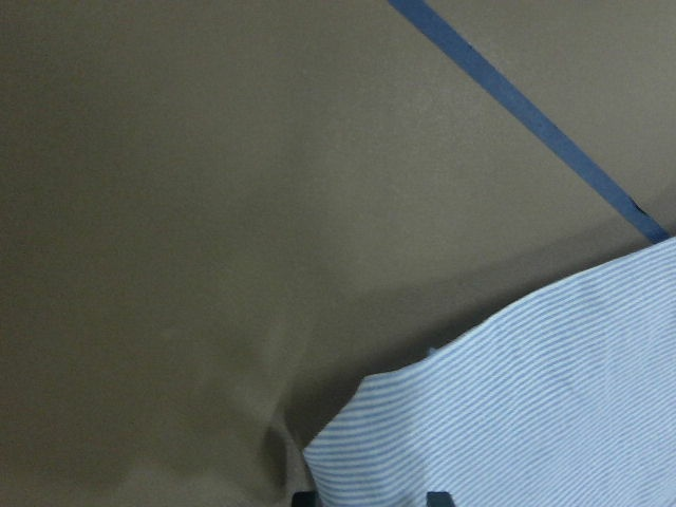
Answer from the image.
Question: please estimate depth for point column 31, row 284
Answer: 13.0 cm.

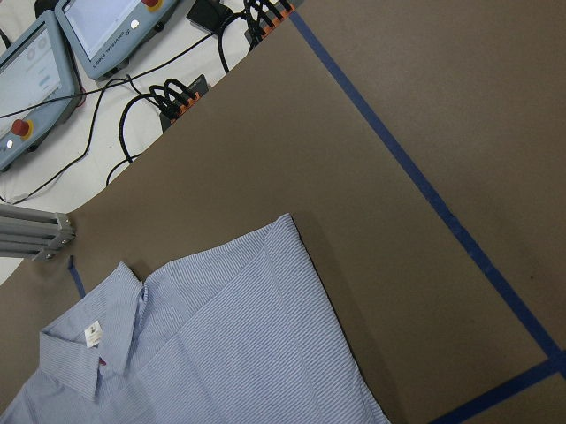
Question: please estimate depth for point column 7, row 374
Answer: 54.5 cm.

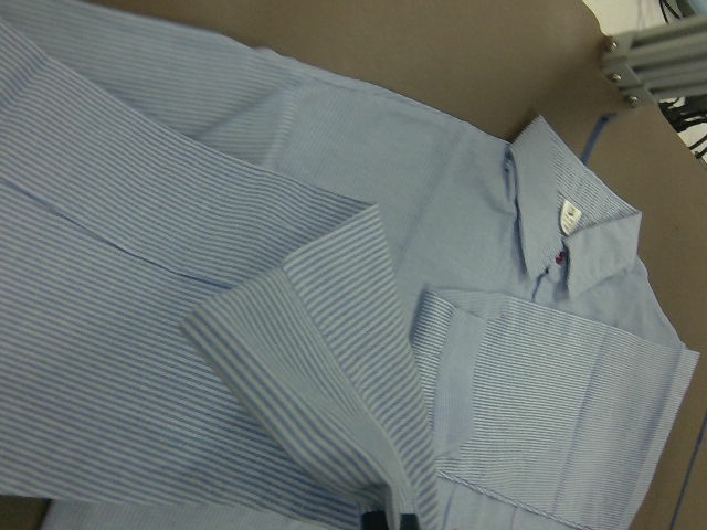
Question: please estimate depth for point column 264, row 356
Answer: 16.8 cm.

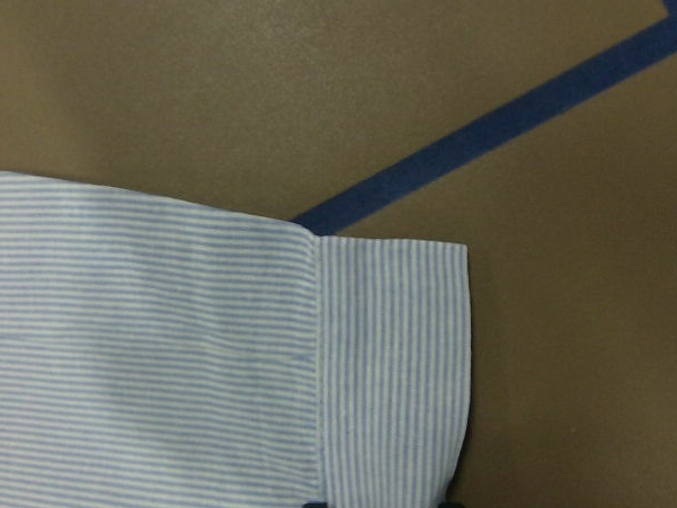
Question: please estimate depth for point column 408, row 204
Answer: 15.4 cm.

